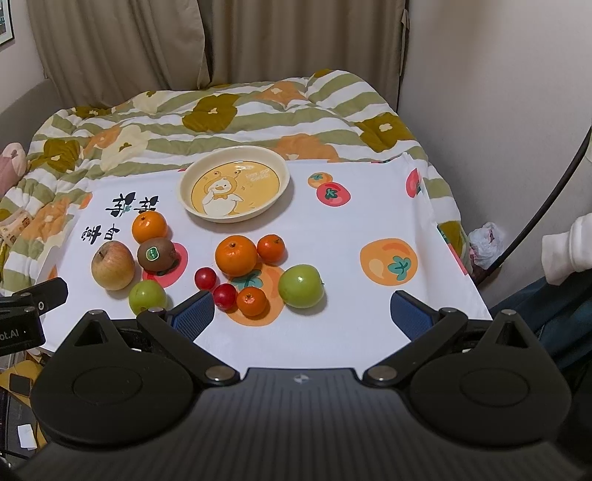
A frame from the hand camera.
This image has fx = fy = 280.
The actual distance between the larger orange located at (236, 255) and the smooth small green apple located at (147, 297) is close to 13 centimetres.
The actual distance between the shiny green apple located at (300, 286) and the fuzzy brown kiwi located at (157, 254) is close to 21 centimetres.
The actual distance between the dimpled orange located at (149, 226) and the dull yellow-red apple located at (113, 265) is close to 9 centimetres.
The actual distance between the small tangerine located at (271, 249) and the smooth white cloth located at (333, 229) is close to 11 centimetres.
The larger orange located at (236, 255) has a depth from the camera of 35 centimetres.
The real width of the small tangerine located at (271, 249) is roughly 4 centimetres.
